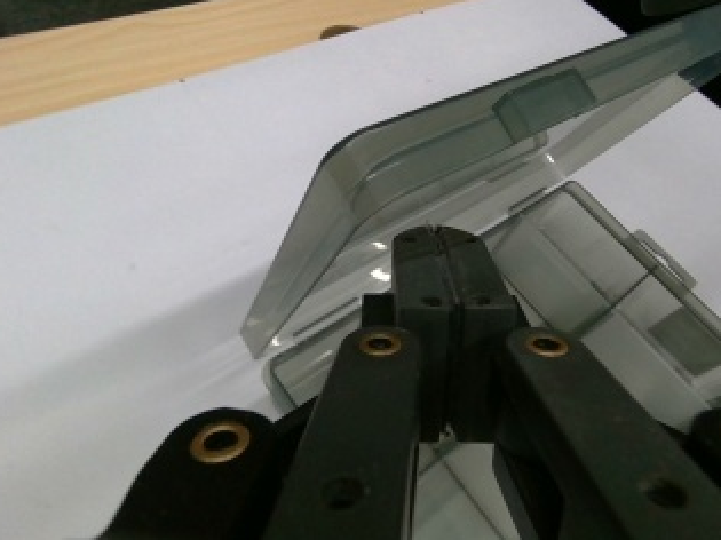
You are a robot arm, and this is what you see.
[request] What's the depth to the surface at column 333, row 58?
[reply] about 34.7 cm
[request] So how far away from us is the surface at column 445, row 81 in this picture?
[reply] about 35.7 cm
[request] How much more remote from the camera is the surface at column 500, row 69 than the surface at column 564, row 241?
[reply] about 12.3 cm
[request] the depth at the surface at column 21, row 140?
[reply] about 26.8 cm
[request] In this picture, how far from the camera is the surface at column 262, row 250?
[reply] about 25.9 cm
